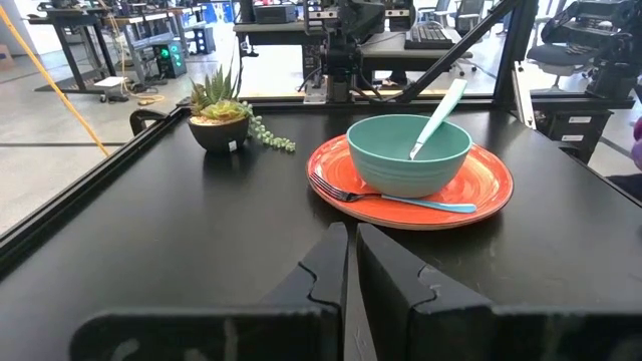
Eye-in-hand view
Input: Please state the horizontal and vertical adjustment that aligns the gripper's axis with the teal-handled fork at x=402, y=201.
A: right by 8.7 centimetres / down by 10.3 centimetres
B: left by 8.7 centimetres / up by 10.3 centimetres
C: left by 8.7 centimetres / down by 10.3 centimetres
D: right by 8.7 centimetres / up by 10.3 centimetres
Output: A
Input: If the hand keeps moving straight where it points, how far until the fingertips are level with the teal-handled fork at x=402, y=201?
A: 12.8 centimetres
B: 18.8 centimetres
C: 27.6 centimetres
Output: C
